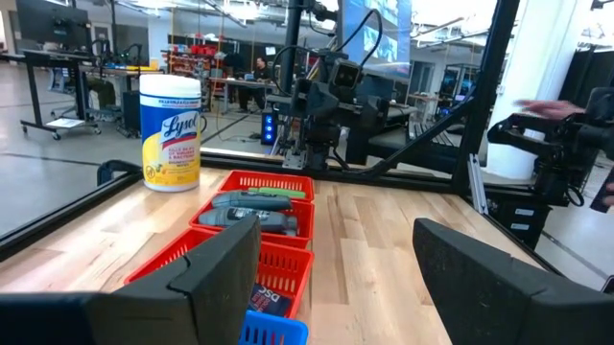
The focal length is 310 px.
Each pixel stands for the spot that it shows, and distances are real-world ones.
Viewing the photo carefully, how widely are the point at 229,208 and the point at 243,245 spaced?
32.6 cm

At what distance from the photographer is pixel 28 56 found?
3148 millimetres

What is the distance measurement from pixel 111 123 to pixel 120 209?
13.707ft

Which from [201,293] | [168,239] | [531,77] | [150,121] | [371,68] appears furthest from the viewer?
[531,77]

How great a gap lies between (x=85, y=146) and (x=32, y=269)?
3555mm

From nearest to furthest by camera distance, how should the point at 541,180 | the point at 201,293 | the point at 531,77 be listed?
the point at 201,293, the point at 541,180, the point at 531,77

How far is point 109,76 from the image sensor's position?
3.79 meters

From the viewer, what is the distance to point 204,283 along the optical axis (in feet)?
0.21

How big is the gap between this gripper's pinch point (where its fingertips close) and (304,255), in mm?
247

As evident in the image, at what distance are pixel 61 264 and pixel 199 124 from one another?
326 mm

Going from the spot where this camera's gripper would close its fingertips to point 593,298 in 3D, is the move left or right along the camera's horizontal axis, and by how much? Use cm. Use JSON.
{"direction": "right", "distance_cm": 3.7}

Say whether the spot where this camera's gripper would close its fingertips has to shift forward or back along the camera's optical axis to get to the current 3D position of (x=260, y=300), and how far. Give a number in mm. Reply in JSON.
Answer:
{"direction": "forward", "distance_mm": 223}

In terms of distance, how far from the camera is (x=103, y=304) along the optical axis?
3.7 cm

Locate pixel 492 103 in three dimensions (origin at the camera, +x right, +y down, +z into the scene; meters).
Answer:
(0.412, -0.162, 0.695)

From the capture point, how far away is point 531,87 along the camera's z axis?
3306 millimetres

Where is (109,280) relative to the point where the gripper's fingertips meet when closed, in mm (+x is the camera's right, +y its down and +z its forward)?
(-245, 104, 252)

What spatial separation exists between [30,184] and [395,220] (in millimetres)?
2871

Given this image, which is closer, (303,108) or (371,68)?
(303,108)

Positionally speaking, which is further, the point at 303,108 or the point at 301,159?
the point at 301,159

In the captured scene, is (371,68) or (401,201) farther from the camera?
(371,68)

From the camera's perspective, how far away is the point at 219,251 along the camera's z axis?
0.252 feet

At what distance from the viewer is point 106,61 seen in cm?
364.2

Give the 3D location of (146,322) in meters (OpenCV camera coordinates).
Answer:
(-0.024, 0.022, 0.045)

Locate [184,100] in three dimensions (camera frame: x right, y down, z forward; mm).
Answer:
(-227, -137, 561)

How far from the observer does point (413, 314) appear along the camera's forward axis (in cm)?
35.8

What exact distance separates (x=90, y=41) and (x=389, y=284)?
13.981ft

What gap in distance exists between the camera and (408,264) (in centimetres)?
44.7
